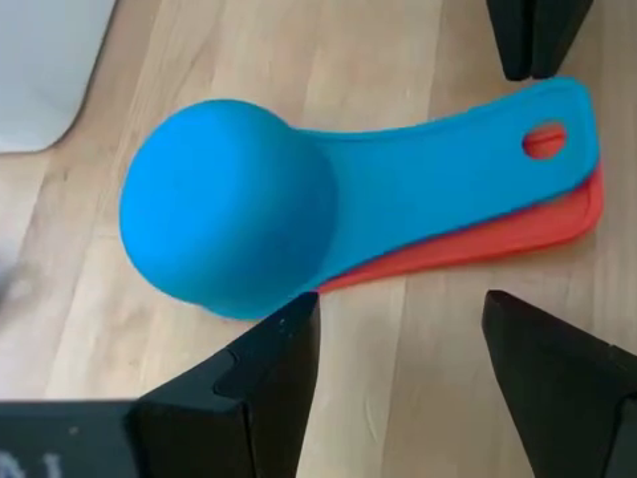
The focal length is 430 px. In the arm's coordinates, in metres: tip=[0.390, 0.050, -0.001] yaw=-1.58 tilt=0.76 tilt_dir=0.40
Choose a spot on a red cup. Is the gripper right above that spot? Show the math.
Red cup: at (495, 242)
Where the gripper would land: (418, 325)
Offset right in the image ≈ 0.024 m
Offset up in the image ≈ 0.019 m
Image right, in the arm's axes = (cos(yaw), sin(yaw)) = (cos(-1.58), sin(-1.58)) = (-0.009, -1.000)
Image up, in the arm's axes = (-sin(yaw), cos(yaw)) = (1.000, -0.009)
Move = offset right × image right + offset up × image up = 0.024 × (-0.009, -1.000) + 0.019 × (1.000, -0.009) = (0.019, -0.024) m
Goal = tip + move = (0.390, 0.050) + (0.019, -0.024) = (0.409, 0.026) m
Distance to move = √(0.019² + (-0.024)²) = 0.031 m
Lined up (within 0.02 m)? 0.031 ≥ 0.02, so no
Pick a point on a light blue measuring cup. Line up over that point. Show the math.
Light blue measuring cup: at (227, 205)
Where the gripper would land: (418, 325)
Offset right in the image ≈ -0.041 m
Offset up in the image ≈ 0.029 m
Image right, in the arm's axes = (cos(yaw), sin(yaw)) = (cos(-1.58), sin(-1.58)) = (-0.009, -1.000)
Image up, in the arm's axes = (-sin(yaw), cos(yaw)) = (1.000, -0.009)
Move = offset right × image right + offset up × image up = -0.041 × (-0.009, -1.000) + 0.029 × (1.000, -0.009) = (0.029, 0.041) m
Goal = tip + move = (0.390, 0.050) + (0.029, 0.041) = (0.419, 0.091) m
Distance to move = √(0.029² + 0.041²) = 0.050 m
Lined up already (within 0.02 m)? 0.050 ≥ 0.02, so no
